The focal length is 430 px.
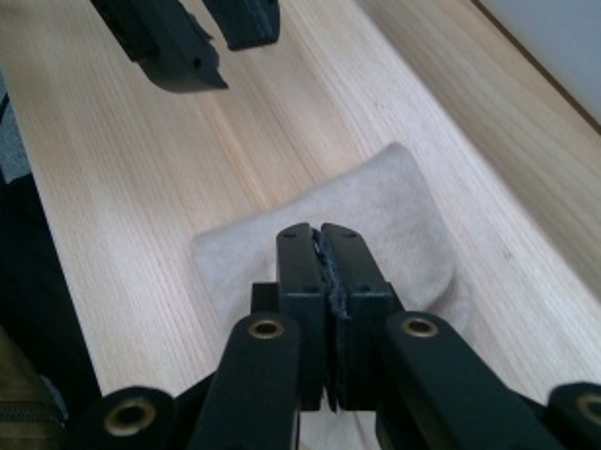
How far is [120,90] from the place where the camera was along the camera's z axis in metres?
0.204

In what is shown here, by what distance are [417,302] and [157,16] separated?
125 millimetres

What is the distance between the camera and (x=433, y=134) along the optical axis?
183 millimetres

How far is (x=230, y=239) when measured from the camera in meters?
0.174

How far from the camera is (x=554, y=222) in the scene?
166 millimetres

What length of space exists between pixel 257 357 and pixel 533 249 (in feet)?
0.461

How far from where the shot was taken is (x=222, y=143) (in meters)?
0.190

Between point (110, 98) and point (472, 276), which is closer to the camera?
point (472, 276)

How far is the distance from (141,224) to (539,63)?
0.186m

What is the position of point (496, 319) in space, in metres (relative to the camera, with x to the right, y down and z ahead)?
(0.070, 0.034, 0.155)

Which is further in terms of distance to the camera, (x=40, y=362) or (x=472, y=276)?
(x=40, y=362)

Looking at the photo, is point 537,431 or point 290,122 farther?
point 290,122

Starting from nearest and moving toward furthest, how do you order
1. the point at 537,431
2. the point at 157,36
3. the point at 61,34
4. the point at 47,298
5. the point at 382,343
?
the point at 537,431 < the point at 382,343 < the point at 157,36 < the point at 61,34 < the point at 47,298

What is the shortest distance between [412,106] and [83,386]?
232mm

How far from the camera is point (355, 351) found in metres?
0.070

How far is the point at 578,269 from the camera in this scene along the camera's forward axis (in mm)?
160

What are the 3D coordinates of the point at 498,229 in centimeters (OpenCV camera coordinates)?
(7.6, 0.2, 16.7)

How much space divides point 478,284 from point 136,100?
0.172 metres

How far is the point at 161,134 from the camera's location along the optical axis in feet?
0.636

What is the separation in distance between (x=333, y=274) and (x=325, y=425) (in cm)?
9.3

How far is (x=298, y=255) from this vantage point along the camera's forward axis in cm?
8.1

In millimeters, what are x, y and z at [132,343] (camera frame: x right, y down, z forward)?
(-66, 46, 162)

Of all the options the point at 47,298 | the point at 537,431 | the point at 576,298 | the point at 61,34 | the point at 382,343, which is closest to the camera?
the point at 537,431
